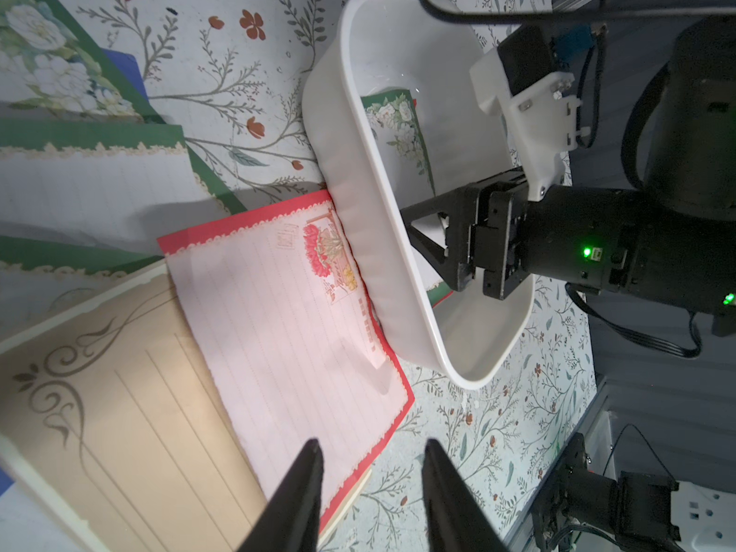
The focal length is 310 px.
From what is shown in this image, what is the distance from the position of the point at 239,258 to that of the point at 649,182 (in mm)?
202

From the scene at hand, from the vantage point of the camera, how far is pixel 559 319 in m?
0.508

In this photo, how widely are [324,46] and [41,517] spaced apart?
0.924 ft

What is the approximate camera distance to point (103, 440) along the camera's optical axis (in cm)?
12.5

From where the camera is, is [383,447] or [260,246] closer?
[260,246]

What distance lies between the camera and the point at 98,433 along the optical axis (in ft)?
0.407

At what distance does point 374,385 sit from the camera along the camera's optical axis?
0.742 feet

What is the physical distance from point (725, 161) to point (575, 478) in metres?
0.486

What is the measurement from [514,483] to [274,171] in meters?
0.422

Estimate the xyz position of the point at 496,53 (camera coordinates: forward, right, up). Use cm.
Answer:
(17.0, 7.0, 11.3)

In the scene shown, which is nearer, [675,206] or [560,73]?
[675,206]

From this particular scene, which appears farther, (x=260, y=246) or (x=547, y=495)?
(x=547, y=495)

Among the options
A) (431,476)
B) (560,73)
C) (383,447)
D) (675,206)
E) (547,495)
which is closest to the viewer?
(431,476)

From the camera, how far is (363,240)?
7.76 inches

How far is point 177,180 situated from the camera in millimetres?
156

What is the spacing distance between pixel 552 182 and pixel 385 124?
0.138 m

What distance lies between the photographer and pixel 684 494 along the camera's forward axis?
36.2 centimetres

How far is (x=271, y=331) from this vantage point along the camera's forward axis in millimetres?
173

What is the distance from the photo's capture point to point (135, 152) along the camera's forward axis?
14.1 centimetres

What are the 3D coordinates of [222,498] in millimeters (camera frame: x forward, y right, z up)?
(157, -73, -104)

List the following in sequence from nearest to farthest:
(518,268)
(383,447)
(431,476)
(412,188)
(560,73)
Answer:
(431,476) → (560,73) → (518,268) → (383,447) → (412,188)

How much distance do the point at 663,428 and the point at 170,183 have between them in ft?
2.922

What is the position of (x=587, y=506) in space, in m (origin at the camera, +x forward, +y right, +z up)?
(0.423, 0.298, -0.293)
